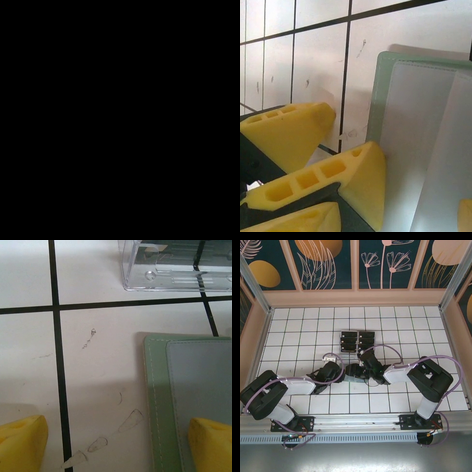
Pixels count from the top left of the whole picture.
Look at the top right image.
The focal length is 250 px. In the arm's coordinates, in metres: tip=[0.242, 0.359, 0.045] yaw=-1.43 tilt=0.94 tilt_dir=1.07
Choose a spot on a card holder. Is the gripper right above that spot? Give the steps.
Card holder: pixel (455, 127)
Spot straight below the gripper: (425, 204)
Gap right in the picture ≈ 0.016 m
Gap up in the picture ≈ 0.032 m
Picture right, in the arm's axes = (cos(yaw), sin(yaw)) = (cos(-1.43), sin(-1.43)) = (0.140, -0.990)
Picture up, in the arm's axes = (-sin(yaw), cos(yaw)) = (0.990, 0.140)
Move = gap right × picture right + gap up × picture up = 0.016 × (0.140, -0.990) + 0.032 × (0.990, 0.140) = (0.034, -0.011) m
New position = tip + move = (0.242, 0.359) + (0.034, -0.011) = (0.276, 0.348) m
Distance to move = √(0.034² + (-0.011)²) = 0.036 m
Lined up (within 0.02 m)? 0.036 ≥ 0.02, so no
